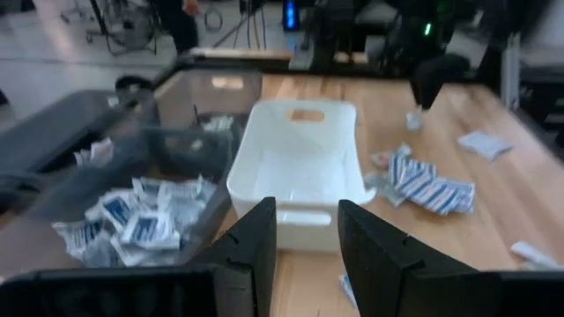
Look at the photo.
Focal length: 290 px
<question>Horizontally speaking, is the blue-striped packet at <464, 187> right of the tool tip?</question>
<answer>yes</answer>
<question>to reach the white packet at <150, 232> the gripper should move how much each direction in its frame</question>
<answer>left: 13.8 cm, down: 10.1 cm, forward: 13.4 cm</answer>
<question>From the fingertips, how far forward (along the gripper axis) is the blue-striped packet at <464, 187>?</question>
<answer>approximately 22.9 cm</answer>
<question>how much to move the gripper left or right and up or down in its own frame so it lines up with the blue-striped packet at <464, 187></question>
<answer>right: 21.7 cm, down: 9.8 cm</answer>
